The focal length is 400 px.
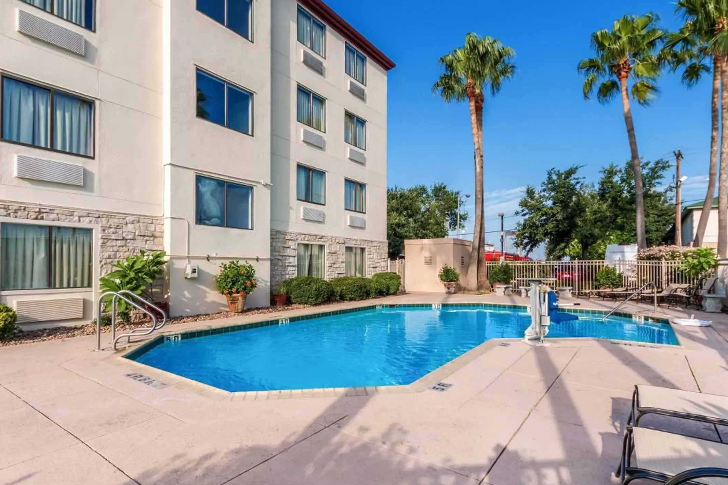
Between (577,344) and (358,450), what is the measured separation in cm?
546

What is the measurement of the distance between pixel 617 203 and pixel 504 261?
1031cm

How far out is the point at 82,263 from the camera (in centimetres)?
868

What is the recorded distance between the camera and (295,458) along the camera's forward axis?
2907 mm

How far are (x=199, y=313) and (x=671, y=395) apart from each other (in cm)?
1000

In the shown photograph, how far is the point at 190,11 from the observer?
35.1ft

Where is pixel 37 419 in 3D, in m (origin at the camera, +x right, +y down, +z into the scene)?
(-3.02, 1.64, 3.58)

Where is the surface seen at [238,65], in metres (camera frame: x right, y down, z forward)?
(-3.76, -5.26, 11.95)

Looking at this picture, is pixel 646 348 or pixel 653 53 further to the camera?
pixel 653 53

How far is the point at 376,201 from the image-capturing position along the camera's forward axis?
18.1 metres

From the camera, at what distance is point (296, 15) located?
14.4 meters

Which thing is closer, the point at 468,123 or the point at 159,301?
the point at 159,301

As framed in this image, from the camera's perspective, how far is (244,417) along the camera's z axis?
3675mm

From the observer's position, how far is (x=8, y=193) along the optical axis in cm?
763

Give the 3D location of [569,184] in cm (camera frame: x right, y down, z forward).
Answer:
(1179, -332, 2363)

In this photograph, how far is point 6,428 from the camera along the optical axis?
11.1ft

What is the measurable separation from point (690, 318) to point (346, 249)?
10940mm

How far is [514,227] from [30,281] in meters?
24.4

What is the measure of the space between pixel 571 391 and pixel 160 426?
166 inches

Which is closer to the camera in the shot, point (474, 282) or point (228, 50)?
point (228, 50)

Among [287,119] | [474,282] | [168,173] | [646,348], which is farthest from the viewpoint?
[474,282]

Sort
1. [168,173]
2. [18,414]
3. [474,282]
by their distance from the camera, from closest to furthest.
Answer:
[18,414] < [168,173] < [474,282]

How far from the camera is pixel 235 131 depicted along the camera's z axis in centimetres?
1178
